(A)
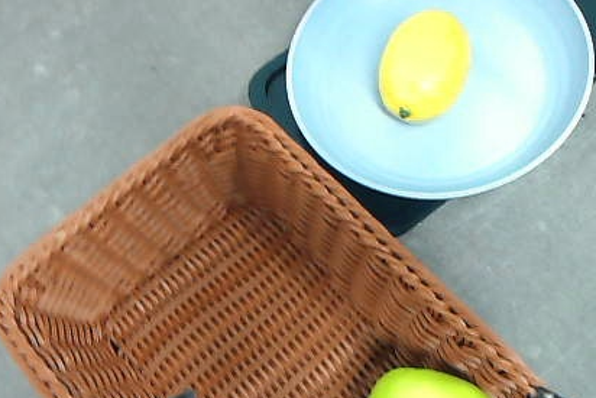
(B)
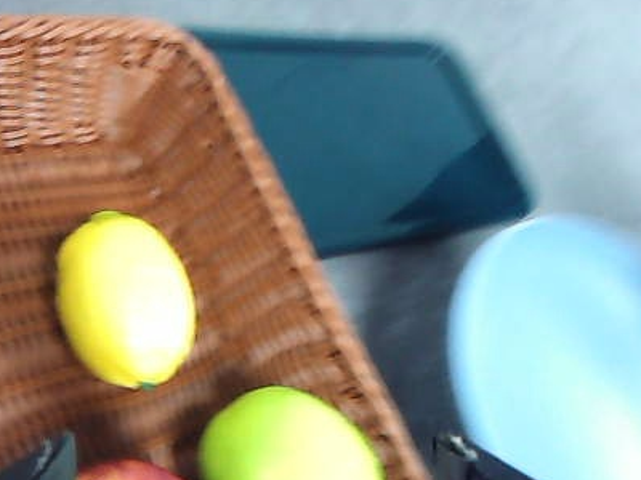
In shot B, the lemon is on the left.
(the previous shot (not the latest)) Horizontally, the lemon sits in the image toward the right.
